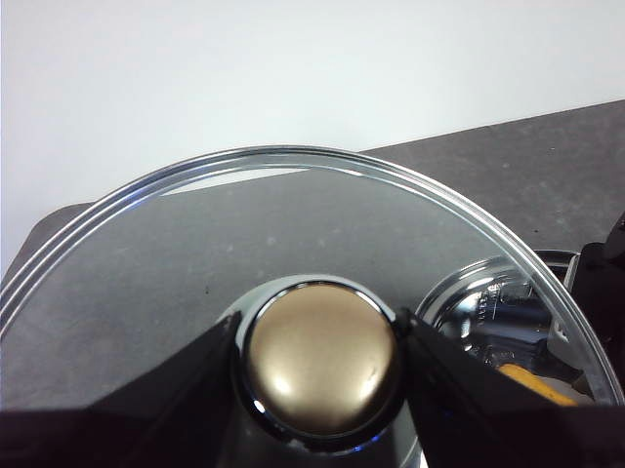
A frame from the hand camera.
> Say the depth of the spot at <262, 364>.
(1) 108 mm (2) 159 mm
(1) 108 mm
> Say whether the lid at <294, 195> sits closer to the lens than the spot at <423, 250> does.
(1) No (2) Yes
(1) No
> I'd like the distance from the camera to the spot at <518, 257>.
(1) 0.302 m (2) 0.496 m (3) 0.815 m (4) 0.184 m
(4) 0.184 m
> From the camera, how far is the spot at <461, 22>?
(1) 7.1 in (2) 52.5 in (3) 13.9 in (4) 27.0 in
(4) 27.0 in
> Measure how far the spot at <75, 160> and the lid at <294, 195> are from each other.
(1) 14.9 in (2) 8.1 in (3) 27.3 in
(1) 14.9 in
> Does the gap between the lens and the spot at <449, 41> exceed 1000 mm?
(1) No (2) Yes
(1) No
